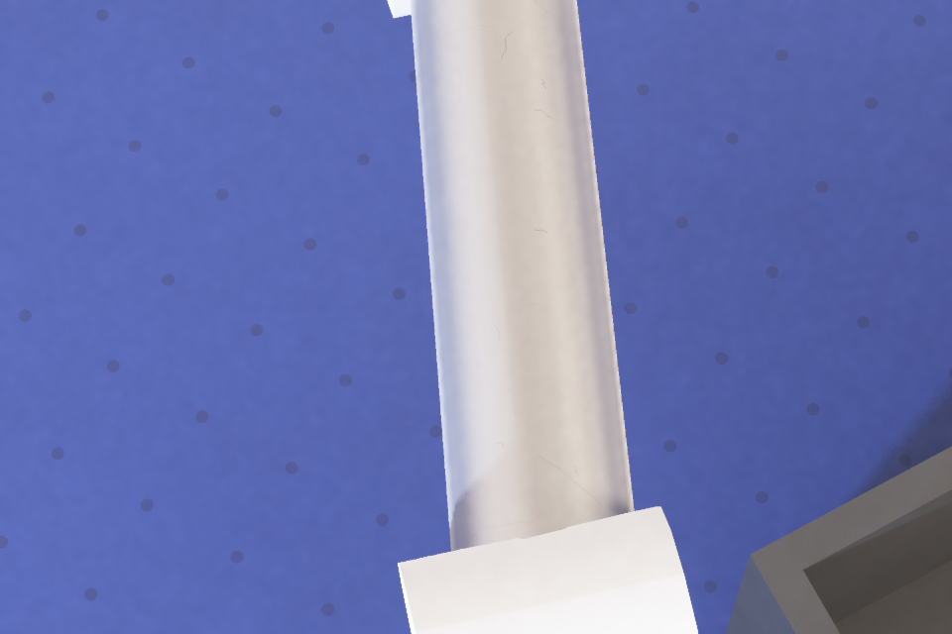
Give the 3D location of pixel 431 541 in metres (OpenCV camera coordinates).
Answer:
(-0.017, 0.088, 1.395)

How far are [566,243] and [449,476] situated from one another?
7.0 centimetres

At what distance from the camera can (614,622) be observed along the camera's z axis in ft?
2.703

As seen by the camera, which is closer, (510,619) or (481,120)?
(510,619)

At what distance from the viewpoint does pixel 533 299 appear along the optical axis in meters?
0.888

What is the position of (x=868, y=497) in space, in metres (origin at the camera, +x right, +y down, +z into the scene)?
(0.135, 0.063, 1.225)

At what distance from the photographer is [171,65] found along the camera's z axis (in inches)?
57.15

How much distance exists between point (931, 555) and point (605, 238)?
19.1cm

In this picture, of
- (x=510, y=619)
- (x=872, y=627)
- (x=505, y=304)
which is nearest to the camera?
(x=510, y=619)

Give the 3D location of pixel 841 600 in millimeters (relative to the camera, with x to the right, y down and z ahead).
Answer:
(137, 107, 1333)

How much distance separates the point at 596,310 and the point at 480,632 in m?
0.109

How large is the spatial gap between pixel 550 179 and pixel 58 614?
0.531 meters

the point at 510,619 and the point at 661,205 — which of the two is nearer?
the point at 510,619

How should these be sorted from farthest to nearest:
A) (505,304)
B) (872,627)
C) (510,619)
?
(872,627) → (505,304) → (510,619)

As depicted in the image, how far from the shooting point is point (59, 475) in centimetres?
140.4

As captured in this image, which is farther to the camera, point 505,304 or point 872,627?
point 872,627

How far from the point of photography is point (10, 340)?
1.419 meters

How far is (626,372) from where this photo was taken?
141.4 cm

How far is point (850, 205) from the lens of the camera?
1.433 m

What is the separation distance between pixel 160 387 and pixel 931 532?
12.60 inches

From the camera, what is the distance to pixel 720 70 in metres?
1.449

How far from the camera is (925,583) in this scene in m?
1.386

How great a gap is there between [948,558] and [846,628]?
0.048 meters
